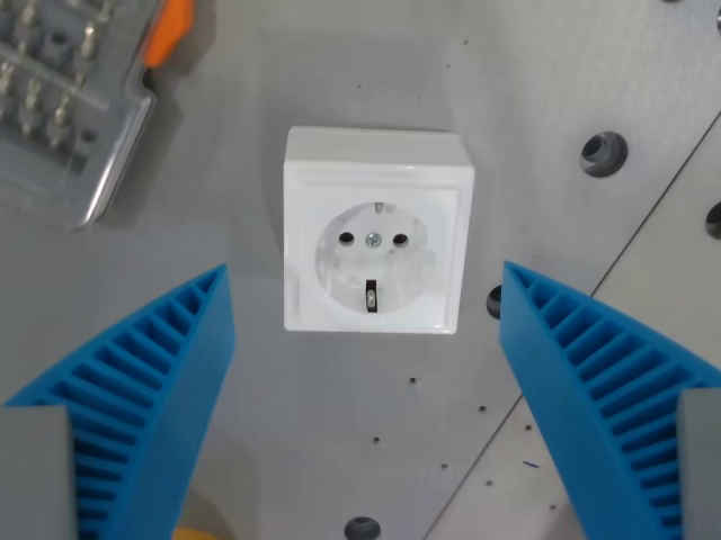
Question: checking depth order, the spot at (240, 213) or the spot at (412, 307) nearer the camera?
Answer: the spot at (412, 307)

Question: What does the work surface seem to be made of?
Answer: It seems to be made of metal.

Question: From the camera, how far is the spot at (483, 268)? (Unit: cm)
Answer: 28.5 centimeters

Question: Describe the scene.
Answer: A white, square power socket sits on a grey metal surface with several holes in it, between two blue ribbed gripper fingers. At the upper left is part of a clear case holding small metal bits, with an orange piece on its edge. A bit of something yellow shows at the bottom edge.

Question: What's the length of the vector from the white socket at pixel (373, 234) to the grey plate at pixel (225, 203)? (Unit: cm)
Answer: 6.5 centimeters

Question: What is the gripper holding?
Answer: Nothing

